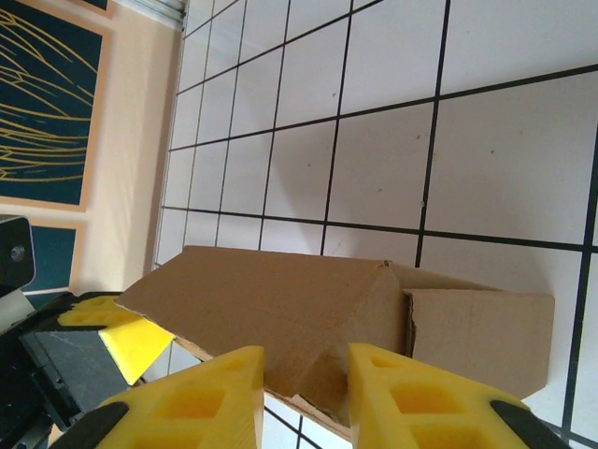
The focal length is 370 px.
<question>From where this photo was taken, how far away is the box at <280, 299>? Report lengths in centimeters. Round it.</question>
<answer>12 centimeters</answer>
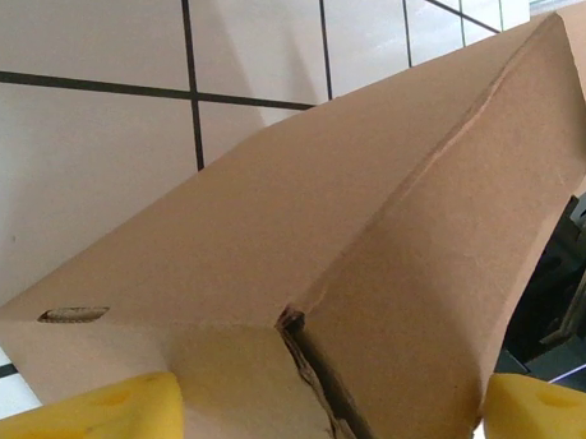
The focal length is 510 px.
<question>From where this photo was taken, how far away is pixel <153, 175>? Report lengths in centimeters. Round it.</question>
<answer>22 centimeters</answer>
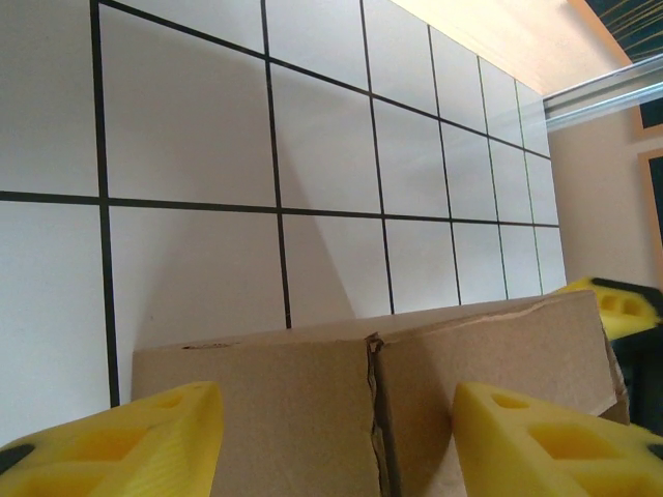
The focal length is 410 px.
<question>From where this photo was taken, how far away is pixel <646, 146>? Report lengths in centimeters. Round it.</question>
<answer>55 centimeters</answer>
